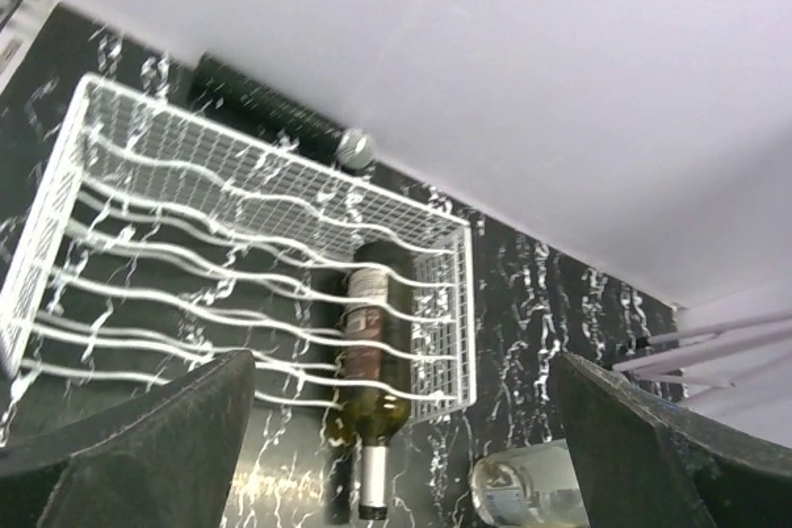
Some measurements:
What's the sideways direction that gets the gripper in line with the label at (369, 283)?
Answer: left
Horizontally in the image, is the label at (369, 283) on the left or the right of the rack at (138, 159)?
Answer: right
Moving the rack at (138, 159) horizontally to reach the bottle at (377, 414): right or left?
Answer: right
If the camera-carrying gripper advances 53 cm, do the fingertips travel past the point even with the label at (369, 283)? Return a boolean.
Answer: True
